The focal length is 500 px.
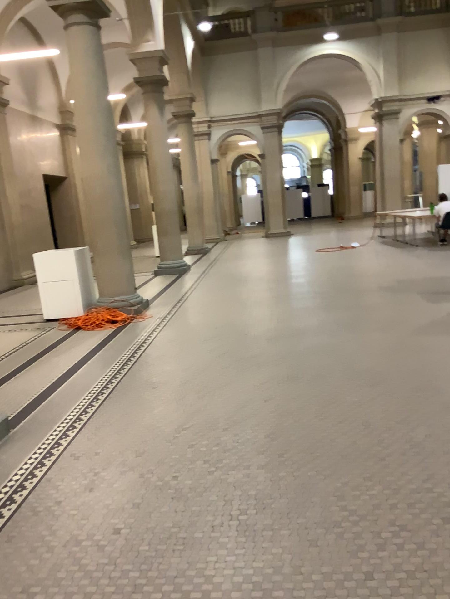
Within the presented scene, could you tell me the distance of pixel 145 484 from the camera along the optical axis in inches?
106

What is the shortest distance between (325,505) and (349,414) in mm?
1022

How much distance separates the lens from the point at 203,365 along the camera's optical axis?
4539mm

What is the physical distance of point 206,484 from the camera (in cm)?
264

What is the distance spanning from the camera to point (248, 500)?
246cm

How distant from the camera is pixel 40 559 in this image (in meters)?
2.19

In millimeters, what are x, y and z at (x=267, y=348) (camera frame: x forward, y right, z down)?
(4848, 421, 544)

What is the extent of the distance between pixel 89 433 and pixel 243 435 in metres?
1.06

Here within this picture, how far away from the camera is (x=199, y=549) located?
84.7 inches

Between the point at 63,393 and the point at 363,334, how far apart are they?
2.90 metres

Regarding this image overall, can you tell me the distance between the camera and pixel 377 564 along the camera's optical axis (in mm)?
1980

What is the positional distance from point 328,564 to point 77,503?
1.31 meters

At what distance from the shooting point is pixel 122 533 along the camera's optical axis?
2.31 m

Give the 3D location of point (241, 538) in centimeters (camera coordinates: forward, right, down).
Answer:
(220, 8, 109)

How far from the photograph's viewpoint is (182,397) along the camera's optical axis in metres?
3.83

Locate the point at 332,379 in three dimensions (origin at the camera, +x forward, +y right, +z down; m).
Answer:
(3.94, 0.86, 0.68)

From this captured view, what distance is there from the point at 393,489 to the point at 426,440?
0.57 m
